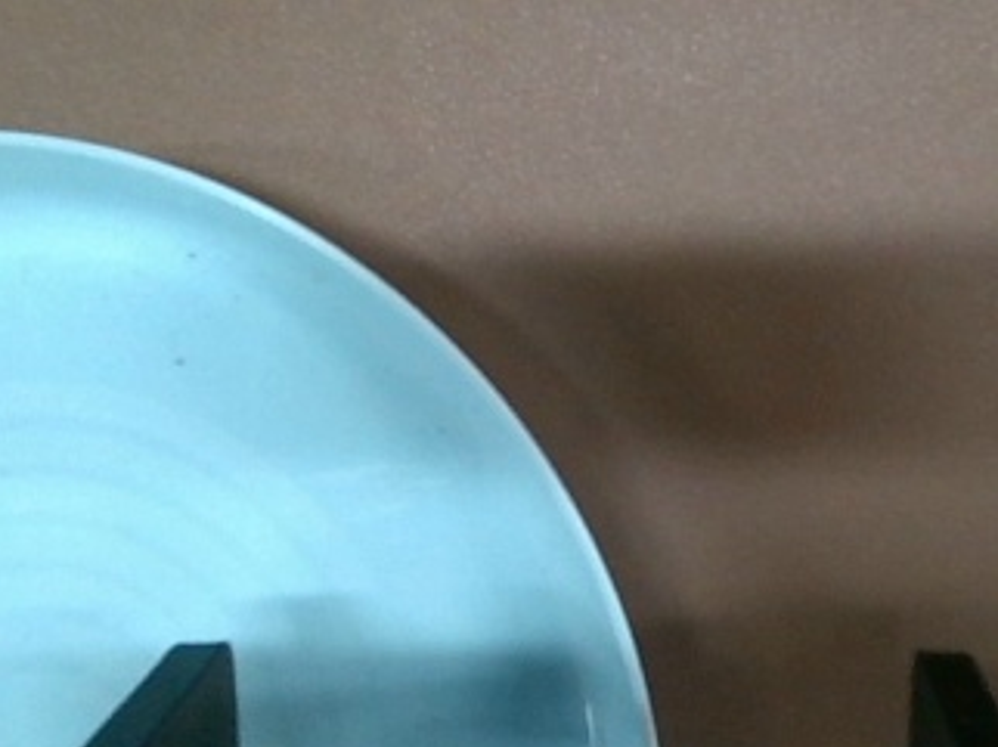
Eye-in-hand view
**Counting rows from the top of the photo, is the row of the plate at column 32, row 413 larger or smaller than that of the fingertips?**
The row number is smaller for the plate at column 32, row 413.

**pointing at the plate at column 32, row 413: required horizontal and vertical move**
Slide 79mm left and 35mm up.

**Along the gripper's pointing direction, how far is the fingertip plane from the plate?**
Estimated 11mm.

